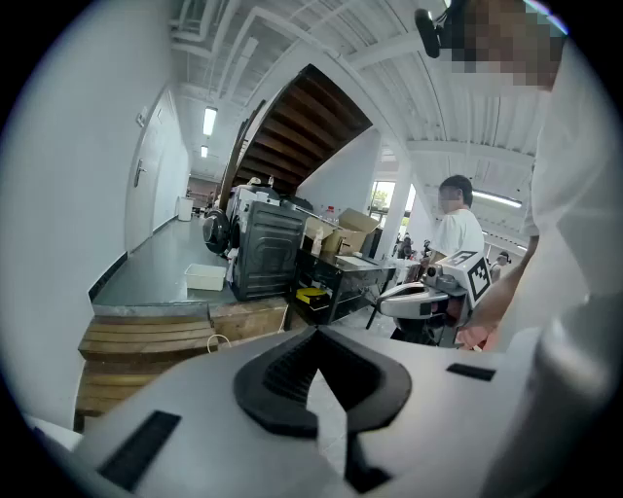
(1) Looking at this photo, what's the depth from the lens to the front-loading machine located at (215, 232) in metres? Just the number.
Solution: 1.37
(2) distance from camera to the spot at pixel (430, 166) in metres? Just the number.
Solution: 2.26
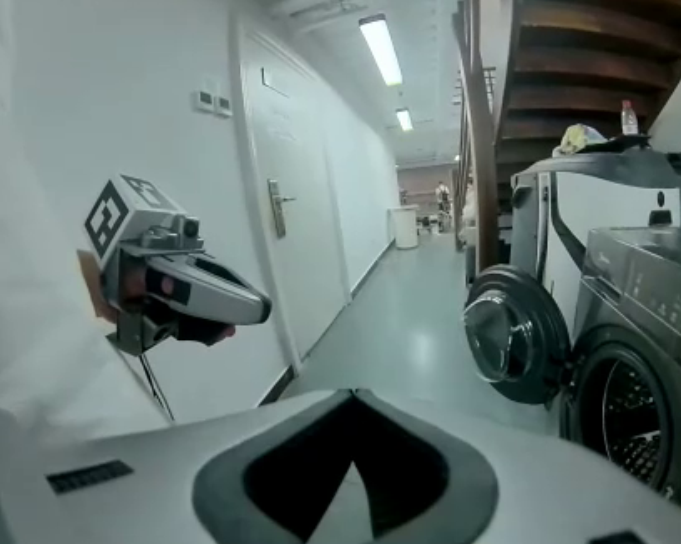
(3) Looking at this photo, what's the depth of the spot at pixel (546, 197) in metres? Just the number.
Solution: 0.79
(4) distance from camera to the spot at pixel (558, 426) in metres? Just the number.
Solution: 0.55
